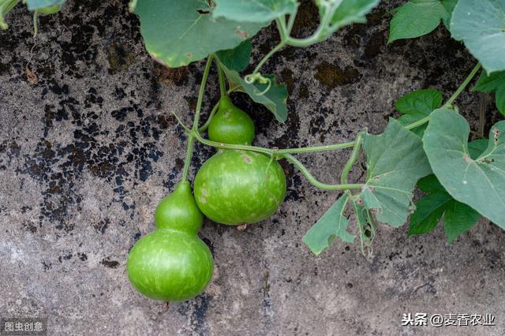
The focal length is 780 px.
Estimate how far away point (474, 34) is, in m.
0.909
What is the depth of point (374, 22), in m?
1.125
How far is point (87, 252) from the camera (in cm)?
111.5
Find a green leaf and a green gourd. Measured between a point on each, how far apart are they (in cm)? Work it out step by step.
Green leaf: pixel (392, 173), depth ≈ 95.6 cm
Green gourd: pixel (172, 252), depth ≈ 98.4 cm
Difference in the image plane ≈ 28.9 cm
Depth difference = 98.4 - 95.6 = 2.8 cm
Distance = sqrt(difference in the image plane^2 + depth difference^2) = sqrt(28.9^2 + 2.8^2) = 29.0 cm
